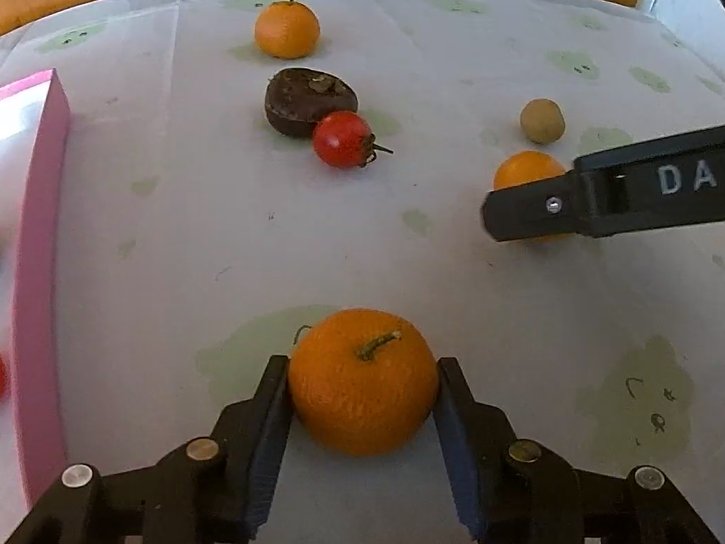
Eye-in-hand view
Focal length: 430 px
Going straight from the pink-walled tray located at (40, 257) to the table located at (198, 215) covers 3 in.
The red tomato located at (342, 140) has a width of 1 in.
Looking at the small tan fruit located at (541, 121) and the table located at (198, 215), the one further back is the small tan fruit.
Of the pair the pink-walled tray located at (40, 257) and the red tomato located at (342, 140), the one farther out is the red tomato.
